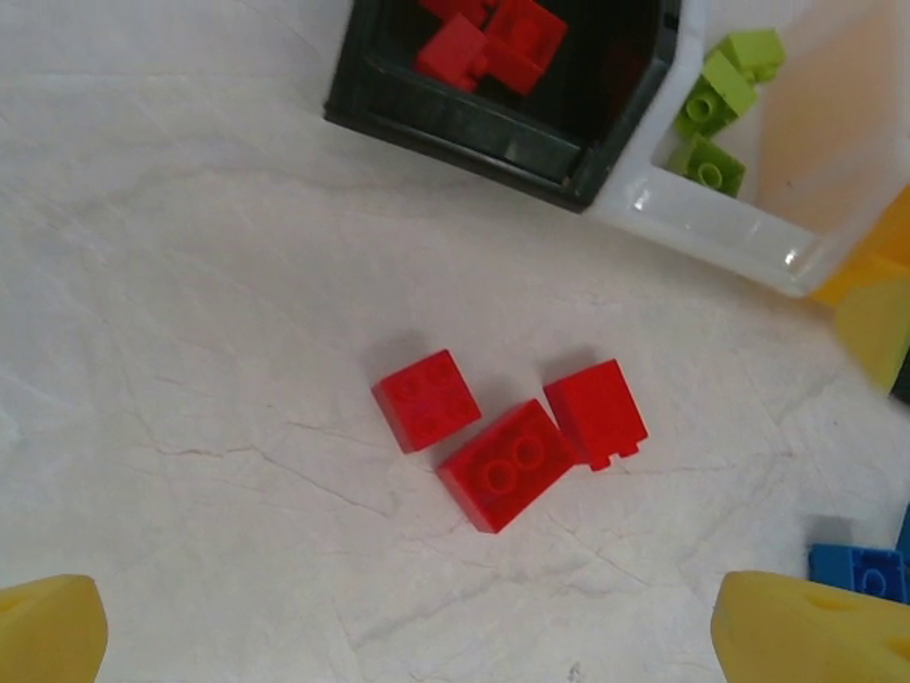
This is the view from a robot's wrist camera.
In the image, the sideways direction away from the blue brick seen at <873, 573> for the gripper is left.
From the jaws, the lime green lego seen at <700, 159> is off to the right as seen in the photo.
Vertical direction of the blue brick seen at <873, 573> from the lime green lego seen at <700, 159> in the frame: down
